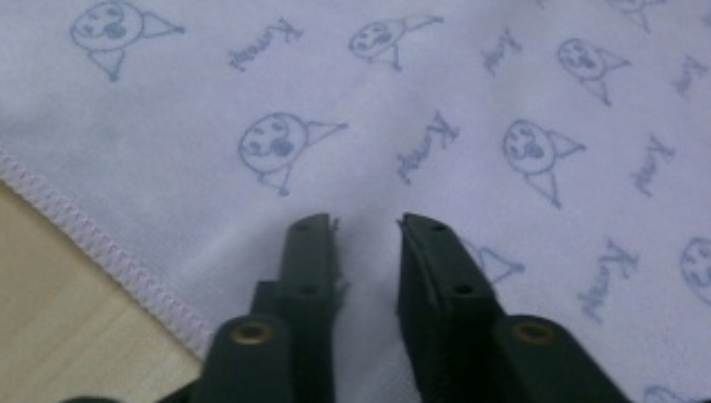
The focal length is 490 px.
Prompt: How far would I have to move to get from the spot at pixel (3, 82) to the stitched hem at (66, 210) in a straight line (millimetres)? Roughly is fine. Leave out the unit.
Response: 40

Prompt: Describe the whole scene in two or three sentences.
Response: A pale lilac cloth printed with blue cartoon faces and lettering lies on a light wood-coloured surface. Its stitched edge runs diagonally across the lower left. Two dark gripper fingers reach in from the bottom of the view.

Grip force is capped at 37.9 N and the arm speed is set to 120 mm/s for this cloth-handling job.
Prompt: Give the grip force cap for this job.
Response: 37.9 N

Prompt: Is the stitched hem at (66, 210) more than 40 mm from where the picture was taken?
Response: yes

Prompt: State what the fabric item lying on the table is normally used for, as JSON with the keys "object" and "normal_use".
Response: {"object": "cloth", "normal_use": "wiping or drying things"}

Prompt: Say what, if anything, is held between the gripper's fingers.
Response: Nothing clearly held

